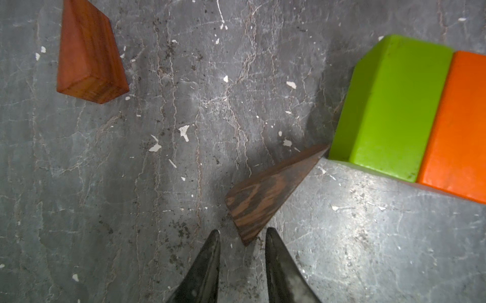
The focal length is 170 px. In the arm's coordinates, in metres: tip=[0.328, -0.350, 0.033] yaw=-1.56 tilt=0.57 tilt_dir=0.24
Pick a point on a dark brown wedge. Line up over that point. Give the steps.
Dark brown wedge: pixel (268, 194)
Going straight down, the gripper lands at: (246, 228)
Gap right in the picture ≈ 0.014 m
Gap up in the picture ≈ 0.027 m
Picture right, in the arm's axes = (cos(yaw), sin(yaw)) = (cos(-1.56), sin(-1.56)) = (0.011, -1.000)
Picture up, in the arm's axes = (-sin(yaw), cos(yaw)) = (1.000, 0.011)
Move = gap right × picture right + gap up × picture up = 0.014 × (0.011, -1.000) + 0.027 × (1.000, 0.011) = (0.027, -0.014) m
Target = tip + move = (0.328, -0.350) + (0.027, -0.014) = (0.355, -0.364) m
Length of the move = √(0.027² + (-0.014)²) = 0.030 m
Lined up before moving (within 0.02 m)? 0.030 ≥ 0.02, so no
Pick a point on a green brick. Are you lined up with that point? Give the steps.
Green brick: pixel (395, 104)
Going straight down, the gripper lands at: (246, 228)
Gap right in the picture ≈ 0.073 m
Gap up in the picture ≈ 0.065 m
Picture right, in the arm's axes = (cos(yaw), sin(yaw)) = (cos(-1.56), sin(-1.56)) = (0.011, -1.000)
Picture up, in the arm's axes = (-sin(yaw), cos(yaw)) = (1.000, 0.011)
Move = gap right × picture right + gap up × picture up = 0.073 × (0.011, -1.000) + 0.065 × (1.000, 0.011) = (0.066, -0.072) m
Target = tip + move = (0.328, -0.350) + (0.066, -0.072) = (0.394, -0.422) m
Length of the move = √(0.066² + (-0.072)²) = 0.098 m
Lined up (within 0.02 m)? 0.098 ≥ 0.02, so no
